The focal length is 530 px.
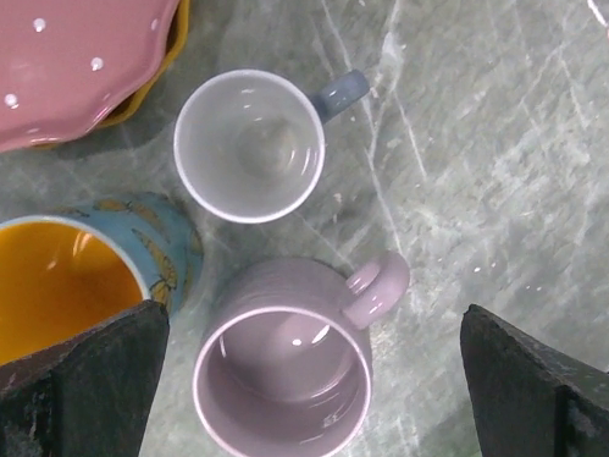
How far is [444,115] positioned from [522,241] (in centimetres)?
9.6

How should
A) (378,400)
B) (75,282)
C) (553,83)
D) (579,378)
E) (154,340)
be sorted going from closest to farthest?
(579,378) → (154,340) → (75,282) → (553,83) → (378,400)

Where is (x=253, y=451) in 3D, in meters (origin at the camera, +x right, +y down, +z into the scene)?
(-0.027, 0.118, 0.274)

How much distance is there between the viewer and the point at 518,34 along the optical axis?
31.6cm

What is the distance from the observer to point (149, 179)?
1.100 ft

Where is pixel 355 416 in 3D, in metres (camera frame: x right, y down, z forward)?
(0.027, 0.098, 0.272)

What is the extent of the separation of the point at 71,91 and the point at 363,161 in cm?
17.1

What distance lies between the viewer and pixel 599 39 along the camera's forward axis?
31.5cm

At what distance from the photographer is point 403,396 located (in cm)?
35.4

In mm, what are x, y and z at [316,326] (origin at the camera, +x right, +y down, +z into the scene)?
(9, 65, 347)

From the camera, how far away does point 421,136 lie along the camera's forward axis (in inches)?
12.86

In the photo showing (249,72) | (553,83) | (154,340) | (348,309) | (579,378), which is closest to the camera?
(579,378)

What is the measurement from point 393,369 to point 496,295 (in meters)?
0.085

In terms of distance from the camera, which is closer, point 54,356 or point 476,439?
point 54,356

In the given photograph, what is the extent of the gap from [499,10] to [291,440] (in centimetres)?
28.0

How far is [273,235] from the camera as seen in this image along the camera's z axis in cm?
33.9

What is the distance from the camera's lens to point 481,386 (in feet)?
0.404

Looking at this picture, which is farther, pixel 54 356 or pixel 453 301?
pixel 453 301

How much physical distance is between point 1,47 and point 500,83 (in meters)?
0.285

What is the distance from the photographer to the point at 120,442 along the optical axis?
117 mm

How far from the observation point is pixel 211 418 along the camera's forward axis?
27.2 centimetres

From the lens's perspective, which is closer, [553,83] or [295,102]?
[295,102]

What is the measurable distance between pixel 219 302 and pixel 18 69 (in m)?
0.167
